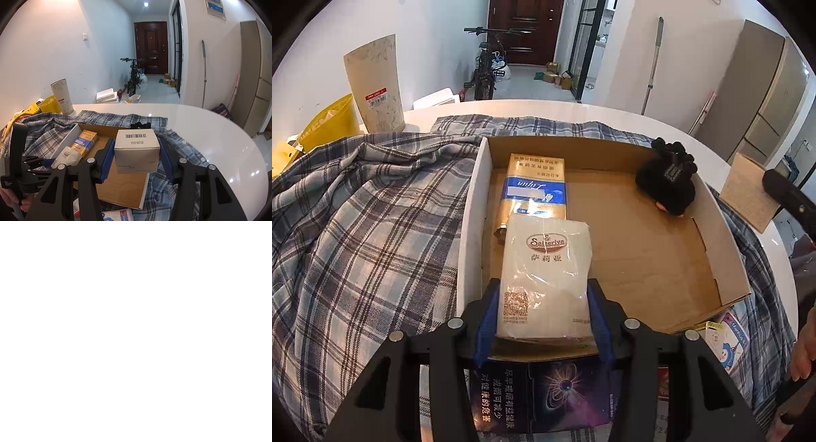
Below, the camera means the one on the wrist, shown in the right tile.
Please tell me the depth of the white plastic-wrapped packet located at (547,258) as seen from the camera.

4.5 inches.

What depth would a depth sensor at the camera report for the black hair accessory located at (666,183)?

7.3 inches.

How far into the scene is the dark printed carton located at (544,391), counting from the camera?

3.7 inches.

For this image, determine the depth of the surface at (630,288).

6.1 inches.

